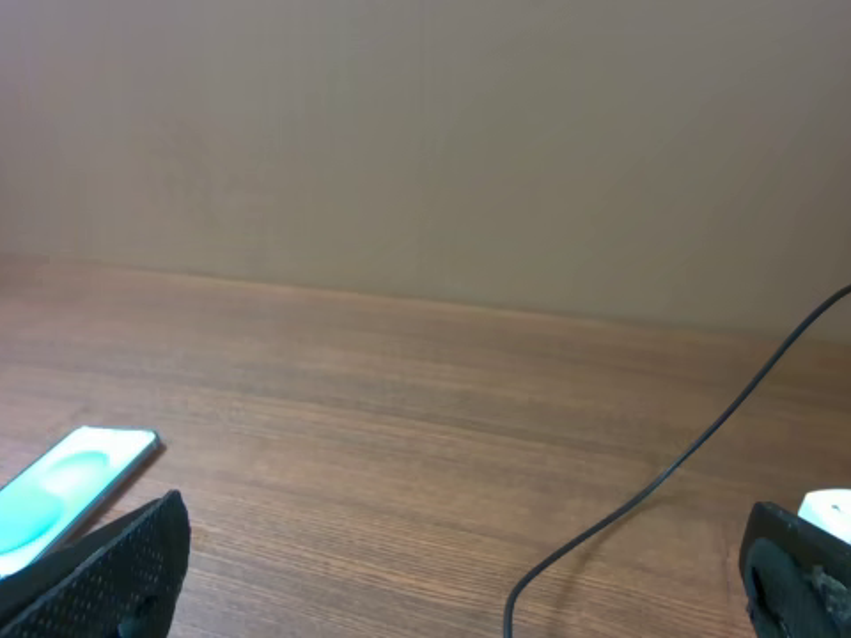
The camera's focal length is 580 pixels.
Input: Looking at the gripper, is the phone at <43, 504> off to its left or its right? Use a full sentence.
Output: The side of the gripper that the phone at <43, 504> is on is the left.
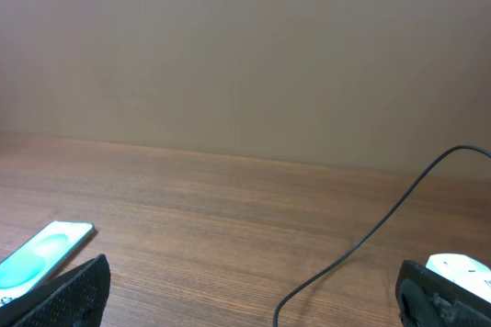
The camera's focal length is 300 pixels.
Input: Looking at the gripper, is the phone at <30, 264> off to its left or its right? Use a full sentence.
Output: The side of the gripper that the phone at <30, 264> is on is the left.
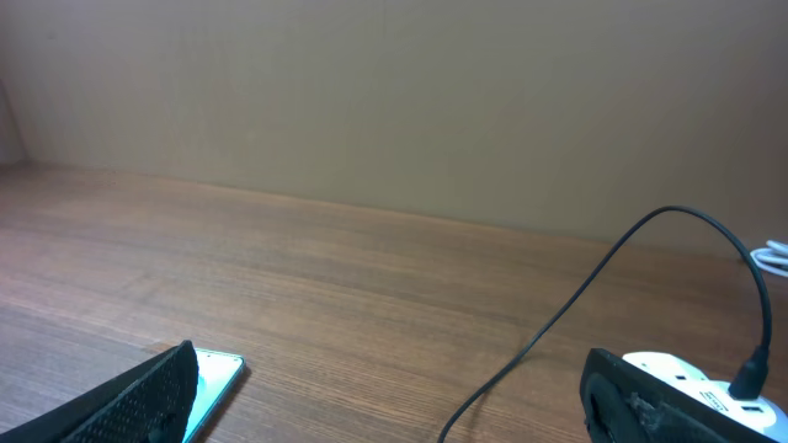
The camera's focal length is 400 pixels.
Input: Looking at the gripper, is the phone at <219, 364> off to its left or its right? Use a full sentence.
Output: The side of the gripper that the phone at <219, 364> is on is the left.
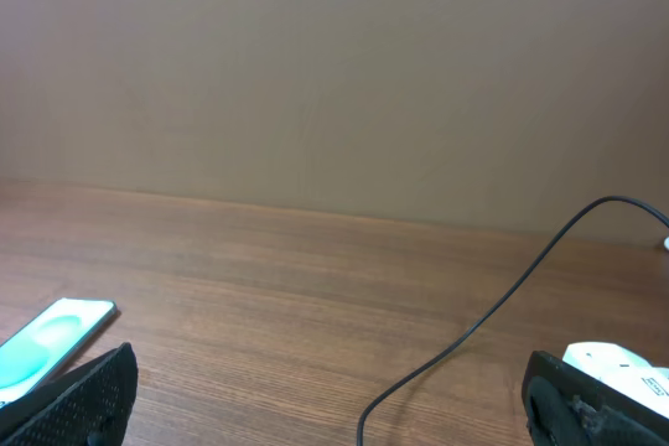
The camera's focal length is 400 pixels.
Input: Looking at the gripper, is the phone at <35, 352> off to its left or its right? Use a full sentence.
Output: The side of the gripper that the phone at <35, 352> is on is the left.
